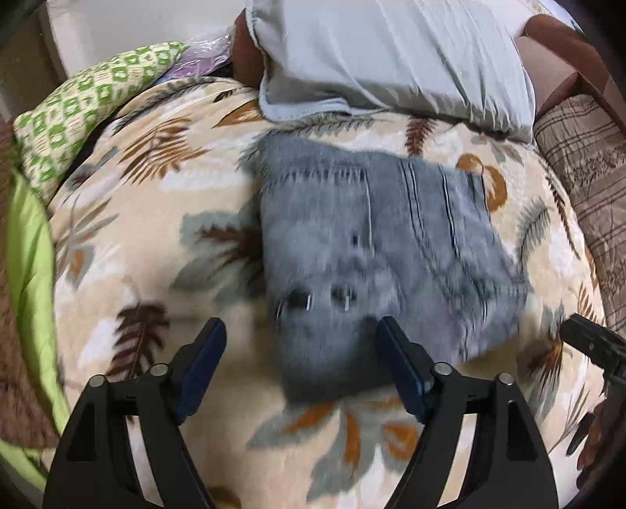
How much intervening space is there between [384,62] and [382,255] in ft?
1.038

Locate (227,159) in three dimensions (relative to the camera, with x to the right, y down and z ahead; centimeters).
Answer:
(-9.2, -12.0, 27.2)

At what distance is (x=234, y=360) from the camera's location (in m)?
0.167

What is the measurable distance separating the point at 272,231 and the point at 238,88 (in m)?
0.391

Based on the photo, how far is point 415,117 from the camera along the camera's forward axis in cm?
33.8

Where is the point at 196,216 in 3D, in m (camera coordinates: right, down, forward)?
(-0.108, -0.041, 0.230)

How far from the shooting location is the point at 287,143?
0.644ft

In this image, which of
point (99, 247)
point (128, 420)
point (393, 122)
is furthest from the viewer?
point (393, 122)

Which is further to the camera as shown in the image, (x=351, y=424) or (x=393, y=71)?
(x=393, y=71)

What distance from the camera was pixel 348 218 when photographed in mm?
162

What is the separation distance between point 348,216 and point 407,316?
7.7 centimetres

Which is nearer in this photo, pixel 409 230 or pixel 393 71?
pixel 409 230

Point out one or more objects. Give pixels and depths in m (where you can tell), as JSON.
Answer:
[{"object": "grey pillow", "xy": [391, 59], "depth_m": 0.255}, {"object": "lime-green cloth", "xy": [31, 251]}, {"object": "green-and-white patterned cushion", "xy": [86, 106]}, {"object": "plaid cover", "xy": [587, 172]}, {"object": "leaf-patterned blanket", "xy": [149, 219], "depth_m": 0.227}, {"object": "grey-blue denim pants", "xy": [376, 251], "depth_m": 0.152}]

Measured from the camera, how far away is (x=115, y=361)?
6.05 inches

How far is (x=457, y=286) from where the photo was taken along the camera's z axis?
140 mm

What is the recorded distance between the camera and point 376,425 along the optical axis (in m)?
0.144

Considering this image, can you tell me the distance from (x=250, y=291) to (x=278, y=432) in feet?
0.381

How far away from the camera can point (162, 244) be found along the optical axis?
0.214 metres
